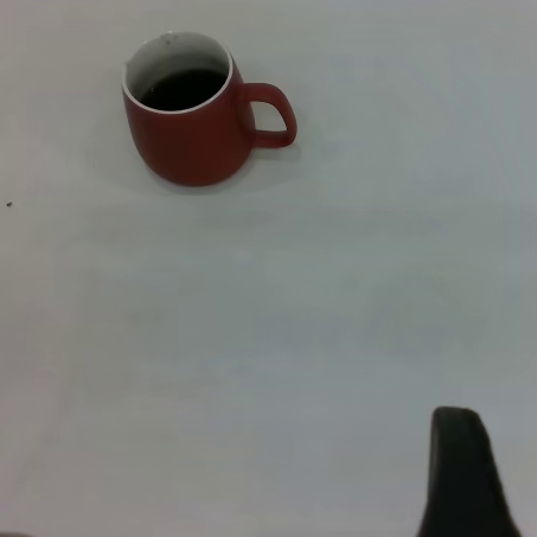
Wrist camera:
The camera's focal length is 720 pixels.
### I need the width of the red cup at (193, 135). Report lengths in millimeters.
94 mm

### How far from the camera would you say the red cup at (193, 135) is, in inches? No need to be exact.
20 in

